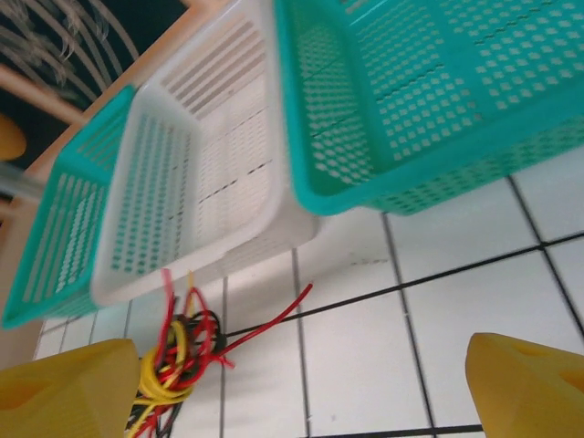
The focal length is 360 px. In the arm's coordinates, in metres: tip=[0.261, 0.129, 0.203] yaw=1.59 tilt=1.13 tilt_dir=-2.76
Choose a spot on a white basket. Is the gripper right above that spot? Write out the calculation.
White basket: pixel (202, 203)
Spot straight below the gripper: (486, 403)
Offset right in the image ≈ -0.291 m
Offset up in the image ≈ 0.264 m
Image right, in the arm's axes = (cos(yaw), sin(yaw)) = (cos(1.59), sin(1.59)) = (-0.019, 1.000)
Image up, in the arm's axes = (-sin(yaw), cos(yaw)) = (-1.000, -0.019)
Move = offset right × image right + offset up × image up = -0.291 × (-0.019, 1.000) + 0.264 × (-1.000, -0.019) = (-0.258, -0.296) m
Goal = tip + move = (0.261, 0.129) + (-0.258, -0.296) = (0.003, -0.167) m
Distance to move = √((-0.258)² + (-0.296)²) = 0.393 m
Lined up (within 0.02 m)? 0.393 ≥ 0.02, so no
